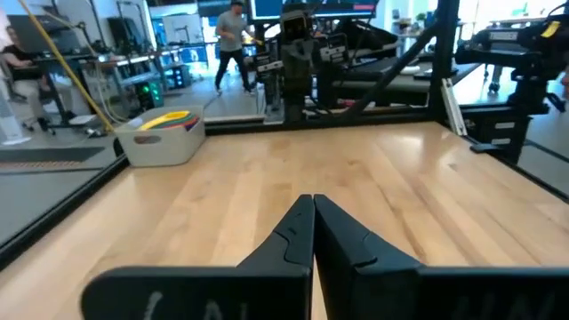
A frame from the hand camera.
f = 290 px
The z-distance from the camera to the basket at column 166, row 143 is 0.57 meters.
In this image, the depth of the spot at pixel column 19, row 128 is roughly 3.74 meters.
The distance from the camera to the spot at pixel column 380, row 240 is 0.07 meters.
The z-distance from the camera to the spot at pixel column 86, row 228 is 0.41 meters.
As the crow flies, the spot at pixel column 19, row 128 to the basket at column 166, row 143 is 4.58 meters.
